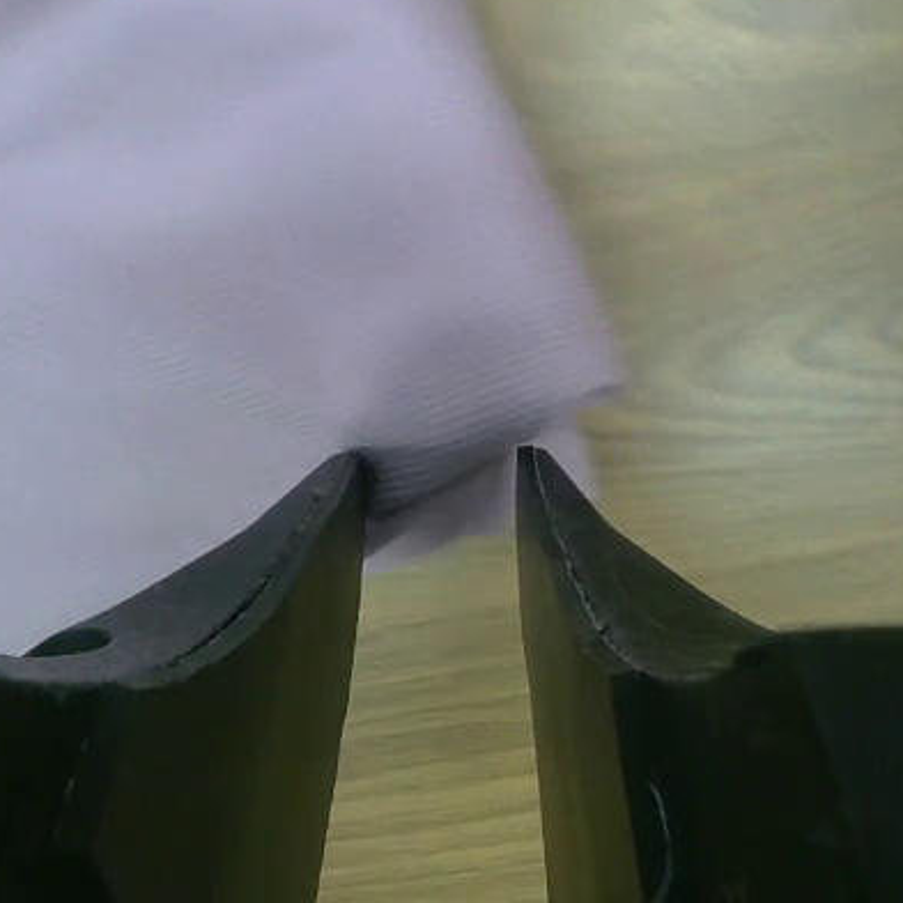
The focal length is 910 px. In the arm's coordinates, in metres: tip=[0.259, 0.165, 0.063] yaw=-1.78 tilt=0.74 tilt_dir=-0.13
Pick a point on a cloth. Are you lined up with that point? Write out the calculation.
Cloth: pixel (76, 143)
Going straight down, the gripper lands at: (448, 452)
Offset right in the picture ≈ -0.068 m
Offset up in the picture ≈ 0.056 m
Picture right, in the arm's axes = (cos(yaw), sin(yaw)) = (cos(-1.78), sin(-1.78)) = (-0.208, -0.978)
Picture up, in the arm's axes = (-sin(yaw), cos(yaw)) = (0.978, -0.208)
Move = offset right × picture right + offset up × picture up = -0.068 × (-0.208, -0.978) + 0.056 × (0.978, -0.208) = (0.069, 0.055) m
Target = tip + move = (0.259, 0.165) + (0.069, 0.055) = (0.328, 0.220) m
Length of the move = √(0.069² + 0.055²) = 0.088 m
Lined up (within 0.02 m)? 0.088 ≥ 0.02, so no
